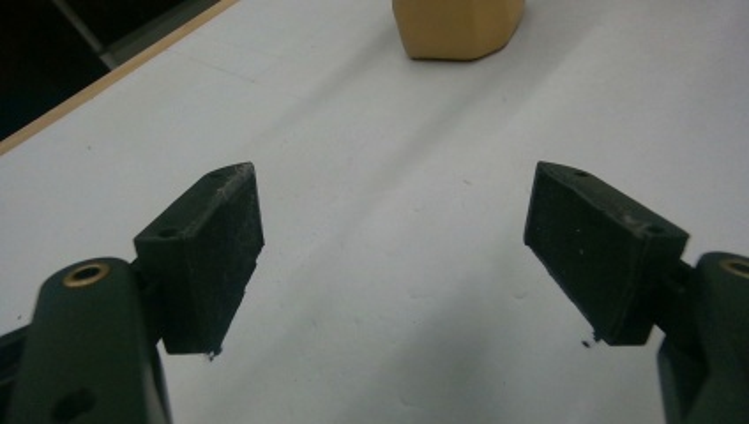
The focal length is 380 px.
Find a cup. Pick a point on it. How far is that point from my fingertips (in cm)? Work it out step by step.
Where the fingertips would meet: pixel (391, 195), depth ≈ 10.8 cm
Cup: pixel (458, 27), depth ≈ 20.4 cm
Forward = object depth − fingertip depth = 20.4 − 10.8 = 9.6 cm
Right of the fingertips ≈ 4.0 cm
Down from the fingertips ≈ -9.4 cm
Distance = √(forward² + right² + down²) = √(9.6² + 4.0² + (-9.4)²) = 14.0 cm
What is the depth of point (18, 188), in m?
0.267
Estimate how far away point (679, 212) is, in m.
0.134
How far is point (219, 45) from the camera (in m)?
0.335
